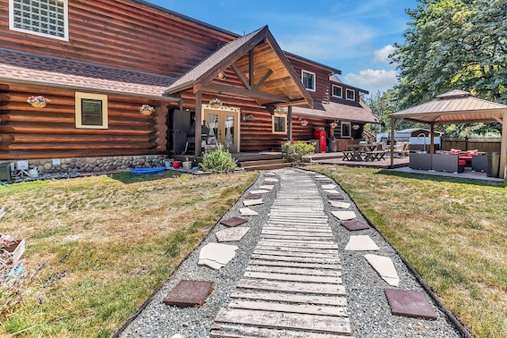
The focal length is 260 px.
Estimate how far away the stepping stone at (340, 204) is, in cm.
509.4
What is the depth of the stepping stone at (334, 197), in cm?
564.8
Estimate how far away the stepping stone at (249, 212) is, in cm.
457.0
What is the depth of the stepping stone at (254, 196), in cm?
555.5
